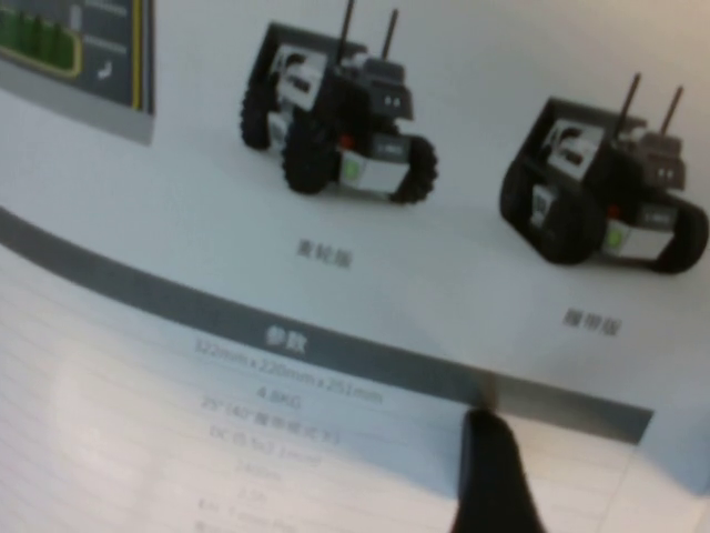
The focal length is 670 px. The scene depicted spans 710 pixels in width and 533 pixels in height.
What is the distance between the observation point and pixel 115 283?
12.2cm

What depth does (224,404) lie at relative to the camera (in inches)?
4.95

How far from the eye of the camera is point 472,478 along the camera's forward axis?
0.093 metres

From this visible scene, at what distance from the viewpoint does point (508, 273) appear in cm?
11.2

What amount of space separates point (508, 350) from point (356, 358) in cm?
2.6

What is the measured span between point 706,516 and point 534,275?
0.184ft

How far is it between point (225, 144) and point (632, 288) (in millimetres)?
71

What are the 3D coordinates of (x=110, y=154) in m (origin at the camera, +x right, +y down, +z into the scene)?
(-0.042, -0.022, 0.116)

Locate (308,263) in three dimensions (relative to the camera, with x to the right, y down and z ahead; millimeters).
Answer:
(-8, -3, 115)

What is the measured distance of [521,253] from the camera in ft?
0.364

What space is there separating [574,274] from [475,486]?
0.133 feet

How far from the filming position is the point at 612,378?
0.116m

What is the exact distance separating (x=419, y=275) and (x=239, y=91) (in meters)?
0.042

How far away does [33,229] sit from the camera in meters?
0.123

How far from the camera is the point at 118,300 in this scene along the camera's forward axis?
0.404 ft

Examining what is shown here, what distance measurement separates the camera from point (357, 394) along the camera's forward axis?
12.1 cm

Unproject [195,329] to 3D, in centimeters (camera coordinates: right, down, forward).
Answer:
(-2.8, 0.9, 12.2)

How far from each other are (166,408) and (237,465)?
0.68 inches
